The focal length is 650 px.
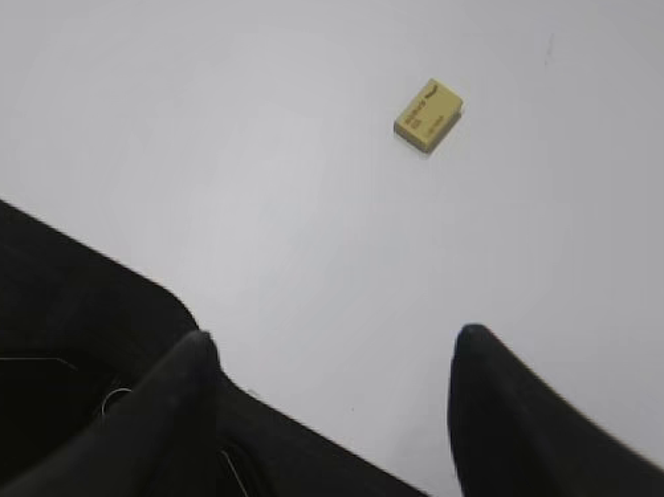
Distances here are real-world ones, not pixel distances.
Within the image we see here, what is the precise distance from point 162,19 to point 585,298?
26.5 cm

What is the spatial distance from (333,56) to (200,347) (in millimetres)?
270

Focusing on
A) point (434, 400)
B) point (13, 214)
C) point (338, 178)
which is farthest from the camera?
point (13, 214)

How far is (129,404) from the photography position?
0.09 m

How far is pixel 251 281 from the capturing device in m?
0.32

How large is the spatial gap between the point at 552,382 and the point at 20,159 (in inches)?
11.16

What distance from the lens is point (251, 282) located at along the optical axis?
317 millimetres

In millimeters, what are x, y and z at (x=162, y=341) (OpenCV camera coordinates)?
(-256, 140, 992)

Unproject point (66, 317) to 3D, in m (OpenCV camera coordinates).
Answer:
(-0.403, 0.105, 1.005)

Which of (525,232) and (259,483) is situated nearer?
(525,232)

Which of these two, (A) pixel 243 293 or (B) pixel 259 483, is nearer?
(A) pixel 243 293

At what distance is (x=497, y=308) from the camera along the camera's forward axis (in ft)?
1.02

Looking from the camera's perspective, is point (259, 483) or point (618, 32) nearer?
point (618, 32)

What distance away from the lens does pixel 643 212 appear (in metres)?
0.32

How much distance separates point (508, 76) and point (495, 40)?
0.88 inches

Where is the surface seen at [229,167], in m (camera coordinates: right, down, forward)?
(-0.052, -0.041, 0.333)

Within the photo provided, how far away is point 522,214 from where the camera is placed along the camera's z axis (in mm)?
325

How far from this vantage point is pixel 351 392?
0.30 metres

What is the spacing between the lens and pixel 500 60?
34.8 centimetres

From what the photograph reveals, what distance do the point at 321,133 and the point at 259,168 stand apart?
3.7cm

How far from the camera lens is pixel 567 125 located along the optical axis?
337 millimetres

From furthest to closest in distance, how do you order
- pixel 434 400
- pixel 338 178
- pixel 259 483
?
pixel 259 483 > pixel 338 178 > pixel 434 400

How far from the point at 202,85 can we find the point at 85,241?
0.10 meters
